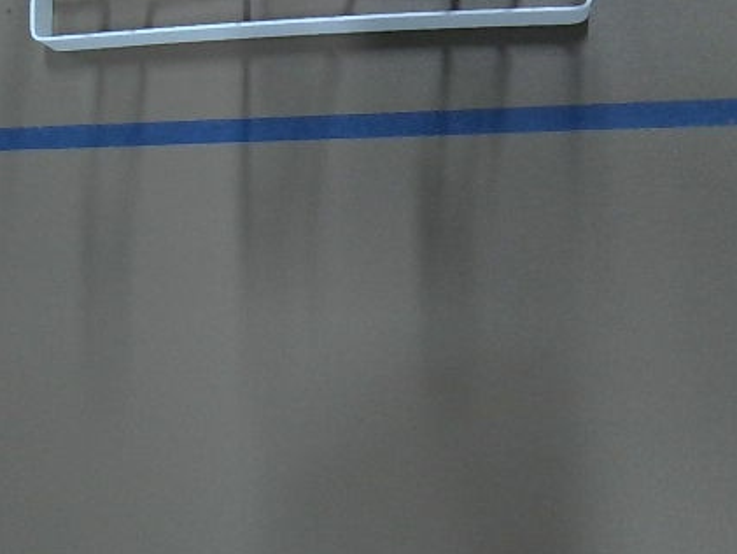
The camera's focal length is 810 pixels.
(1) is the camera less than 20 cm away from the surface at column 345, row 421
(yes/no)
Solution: No
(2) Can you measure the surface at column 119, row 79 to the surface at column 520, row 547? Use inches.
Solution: 9.9 in
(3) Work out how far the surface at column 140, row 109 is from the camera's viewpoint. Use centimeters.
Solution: 34.2 cm
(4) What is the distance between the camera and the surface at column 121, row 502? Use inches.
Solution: 13.4 in
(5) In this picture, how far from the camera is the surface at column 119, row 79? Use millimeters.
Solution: 344 mm
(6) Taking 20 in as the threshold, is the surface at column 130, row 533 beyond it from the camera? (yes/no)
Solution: No
